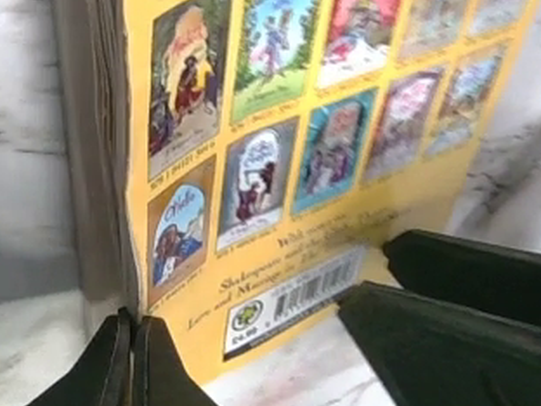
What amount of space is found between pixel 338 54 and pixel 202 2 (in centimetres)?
4.2

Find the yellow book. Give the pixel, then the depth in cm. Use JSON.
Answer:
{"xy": [300, 49], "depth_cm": 13.9}

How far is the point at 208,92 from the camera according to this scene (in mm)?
127

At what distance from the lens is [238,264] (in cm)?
17.0

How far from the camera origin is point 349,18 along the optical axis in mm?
143

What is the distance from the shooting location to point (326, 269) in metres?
0.20

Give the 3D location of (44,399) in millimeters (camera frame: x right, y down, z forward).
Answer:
(-32, 28, 91)

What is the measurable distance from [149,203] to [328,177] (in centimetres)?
5.8

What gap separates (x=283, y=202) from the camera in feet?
0.55

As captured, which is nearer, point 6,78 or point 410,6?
point 6,78

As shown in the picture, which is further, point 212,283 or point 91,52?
point 212,283

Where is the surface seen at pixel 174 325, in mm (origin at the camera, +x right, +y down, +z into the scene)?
(-24, 30, 162)

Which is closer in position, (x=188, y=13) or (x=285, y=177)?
(x=188, y=13)

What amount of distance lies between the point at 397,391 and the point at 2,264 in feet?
0.33

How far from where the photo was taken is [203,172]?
0.456 ft

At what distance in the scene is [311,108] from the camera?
15.2 cm

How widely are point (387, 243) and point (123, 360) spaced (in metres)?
0.12

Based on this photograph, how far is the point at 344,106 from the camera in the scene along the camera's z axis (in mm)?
160
